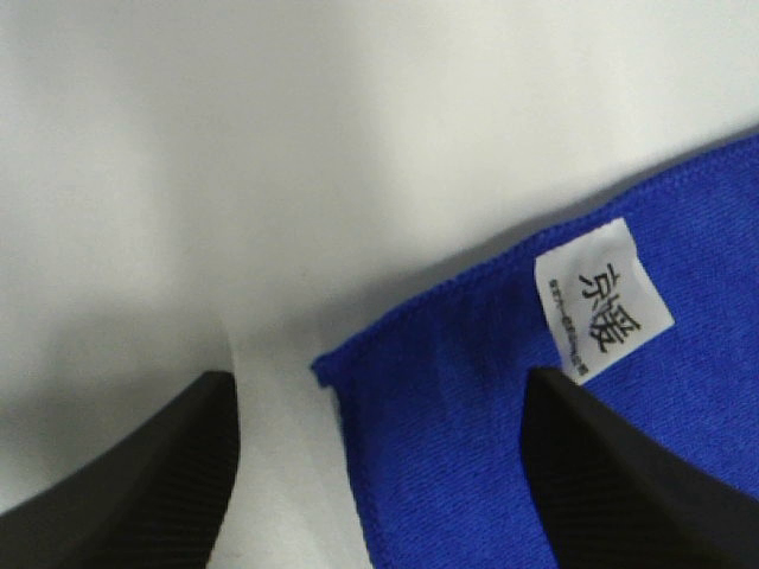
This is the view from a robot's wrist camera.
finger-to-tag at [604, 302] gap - 5.8 centimetres
